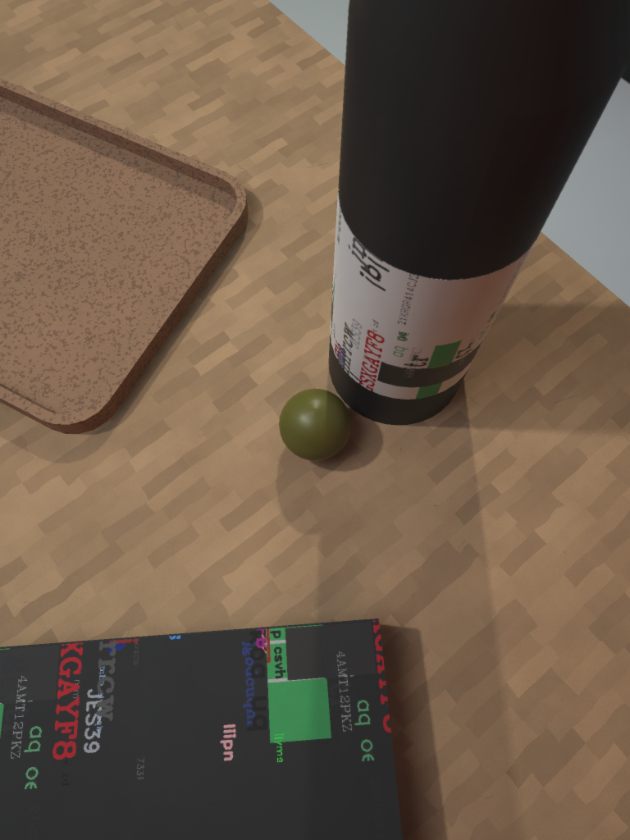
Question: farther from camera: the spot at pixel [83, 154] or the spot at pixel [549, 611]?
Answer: I think the spot at pixel [83, 154].

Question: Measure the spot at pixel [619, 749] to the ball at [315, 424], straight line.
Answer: About 9.2 inches.

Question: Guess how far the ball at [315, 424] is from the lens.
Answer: It's 13.4 inches away.

